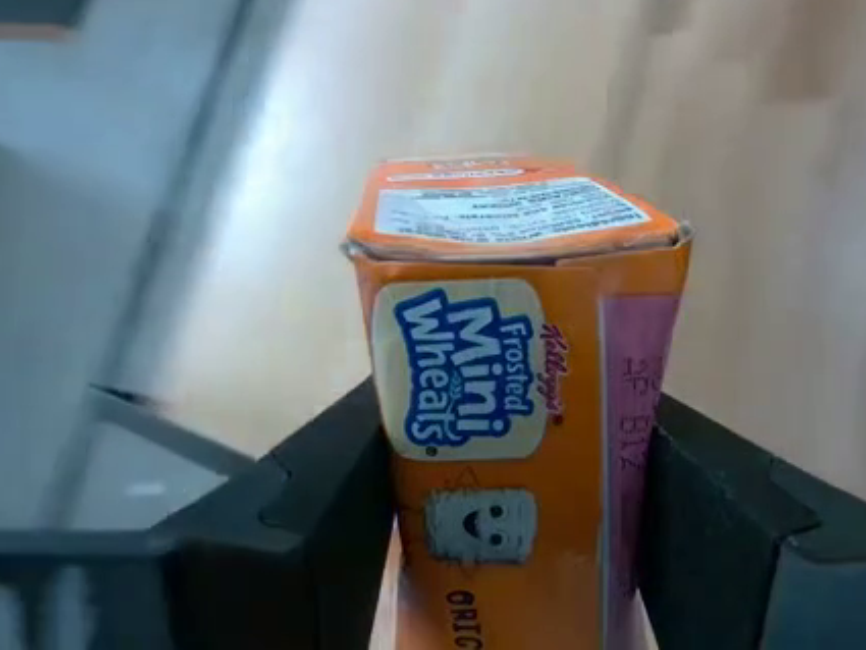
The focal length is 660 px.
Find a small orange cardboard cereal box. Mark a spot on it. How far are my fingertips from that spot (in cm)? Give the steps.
Where the fingertips would meet: pixel (509, 403), depth ≈ 11.0 cm
Small orange cardboard cereal box: pixel (522, 263), depth ≈ 7.7 cm
Ahead = object depth - fingertip depth = 7.7 - 11.0 = -3.3 cm
Right of the fingertips ≈ -0.1 cm
Down from the fingertips ≈ -2.2 cm
Distance = √(ahead² + right² + down²) = √((-3.3)² + (-0.1)² + (-2.2)²) = 4.0 cm
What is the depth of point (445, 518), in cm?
8.4
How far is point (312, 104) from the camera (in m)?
0.55
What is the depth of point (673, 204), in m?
0.40
